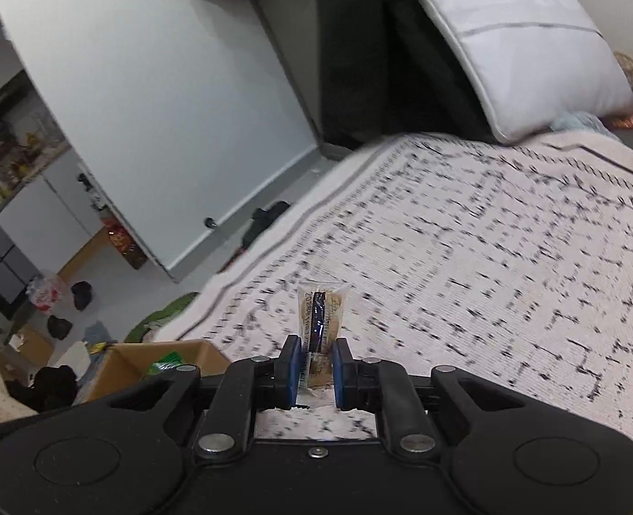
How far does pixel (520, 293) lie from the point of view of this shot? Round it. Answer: 26 cm
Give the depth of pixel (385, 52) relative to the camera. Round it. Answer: 41 cm
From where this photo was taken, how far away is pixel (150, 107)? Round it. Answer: 105 cm
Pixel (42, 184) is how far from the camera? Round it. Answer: 169 cm
